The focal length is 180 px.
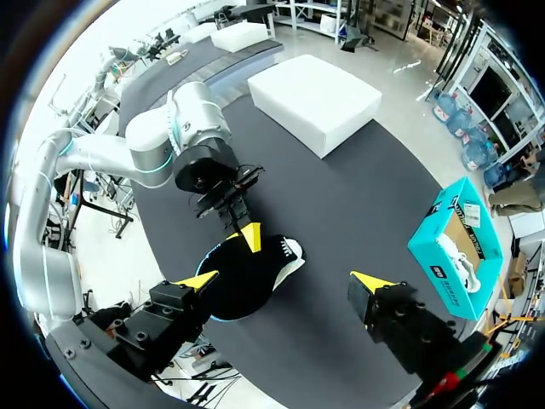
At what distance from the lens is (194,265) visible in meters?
0.50

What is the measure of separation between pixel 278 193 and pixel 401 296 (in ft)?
1.60

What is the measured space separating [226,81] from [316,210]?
977 millimetres

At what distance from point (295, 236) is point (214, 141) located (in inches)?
13.44

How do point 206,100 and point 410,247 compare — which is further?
point 410,247

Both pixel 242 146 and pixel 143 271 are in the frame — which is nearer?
pixel 242 146

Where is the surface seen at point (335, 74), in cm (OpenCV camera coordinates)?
(17.7, -48.2, 48.6)

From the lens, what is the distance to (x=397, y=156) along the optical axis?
538 millimetres

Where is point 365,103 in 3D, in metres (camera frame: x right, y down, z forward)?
(0.247, -0.326, 0.439)

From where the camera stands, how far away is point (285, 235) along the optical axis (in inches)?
19.86

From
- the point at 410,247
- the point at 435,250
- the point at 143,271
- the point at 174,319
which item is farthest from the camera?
the point at 143,271

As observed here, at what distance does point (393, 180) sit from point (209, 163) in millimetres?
557

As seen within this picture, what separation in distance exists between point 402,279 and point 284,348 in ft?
1.36

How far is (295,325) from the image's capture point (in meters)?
0.43

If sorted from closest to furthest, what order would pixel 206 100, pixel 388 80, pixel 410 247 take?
pixel 206 100, pixel 410 247, pixel 388 80

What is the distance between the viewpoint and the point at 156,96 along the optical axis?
0.81 m

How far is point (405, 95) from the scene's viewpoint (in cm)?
157.8

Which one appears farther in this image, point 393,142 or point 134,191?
point 134,191

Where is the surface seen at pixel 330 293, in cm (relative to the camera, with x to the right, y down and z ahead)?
(12.7, 23.4, 45.1)

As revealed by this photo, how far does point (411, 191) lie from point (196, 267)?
75.9cm

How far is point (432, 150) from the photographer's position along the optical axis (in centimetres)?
135.4

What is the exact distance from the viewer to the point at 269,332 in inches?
17.07

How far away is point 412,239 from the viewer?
0.45m
